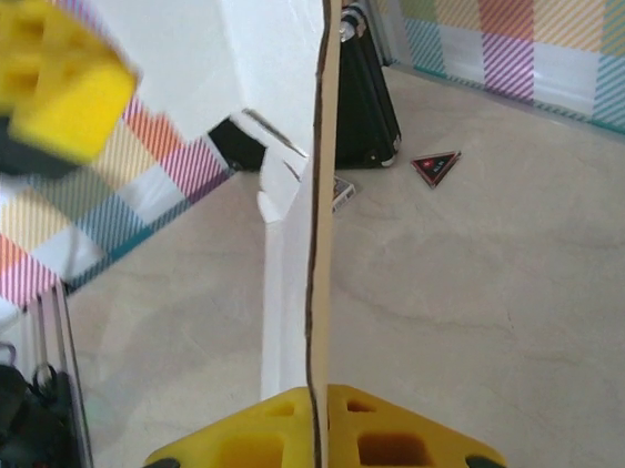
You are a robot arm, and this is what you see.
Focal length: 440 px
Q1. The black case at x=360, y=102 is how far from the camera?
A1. The black case at x=360, y=102 sits about 53.7 cm away.

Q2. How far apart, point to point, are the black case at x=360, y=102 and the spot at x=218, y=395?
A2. 38.3 cm or so.

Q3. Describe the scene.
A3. A yellow gripper is at the bottom of the view, with a piece of white cardboard standing up between its fingers. Beyond it, on a pale beige surface, are a black case, a small red and black triangle and a partly hidden small box. Colorful checked material borders the surface, and a blurry yellow and black object is at the upper left.

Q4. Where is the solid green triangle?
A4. It's red and black, not green; upper right.

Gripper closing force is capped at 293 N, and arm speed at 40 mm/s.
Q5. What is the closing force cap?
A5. The closing force is capped at 293 N.

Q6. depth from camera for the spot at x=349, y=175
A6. It's roughly 64.9 cm from the lens.

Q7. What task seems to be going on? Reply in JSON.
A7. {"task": "handling a piece of white cardboard", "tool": "yellow gripper"}

